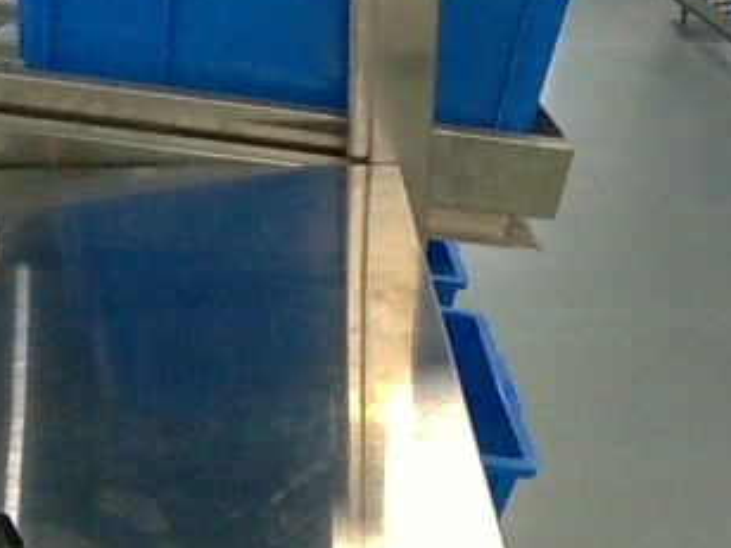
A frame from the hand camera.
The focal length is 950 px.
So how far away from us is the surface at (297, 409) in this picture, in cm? ~47.6 cm
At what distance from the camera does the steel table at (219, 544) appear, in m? ~0.387 m
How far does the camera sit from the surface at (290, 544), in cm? ~38.9 cm
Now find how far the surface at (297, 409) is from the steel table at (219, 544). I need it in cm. ~10.3 cm
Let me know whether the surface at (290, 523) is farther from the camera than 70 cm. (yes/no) no
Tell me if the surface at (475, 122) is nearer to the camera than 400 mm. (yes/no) no
